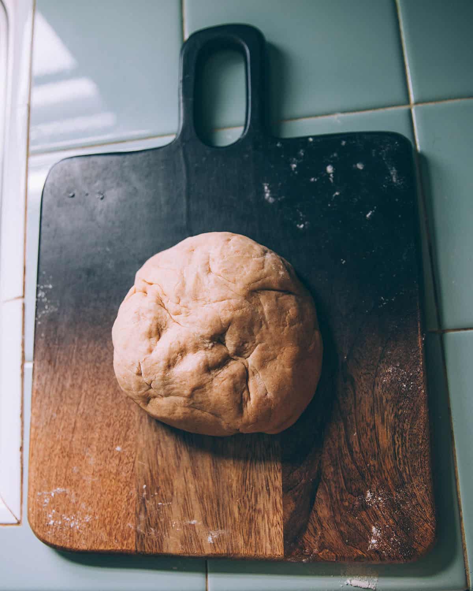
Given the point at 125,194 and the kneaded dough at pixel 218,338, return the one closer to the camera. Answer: the kneaded dough at pixel 218,338
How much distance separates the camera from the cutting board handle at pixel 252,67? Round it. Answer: 46 cm
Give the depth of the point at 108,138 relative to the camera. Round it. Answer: 49 cm
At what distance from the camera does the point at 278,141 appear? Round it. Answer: 45 cm
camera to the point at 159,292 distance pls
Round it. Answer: 41 cm
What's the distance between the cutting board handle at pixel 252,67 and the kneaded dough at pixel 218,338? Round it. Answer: 19 cm
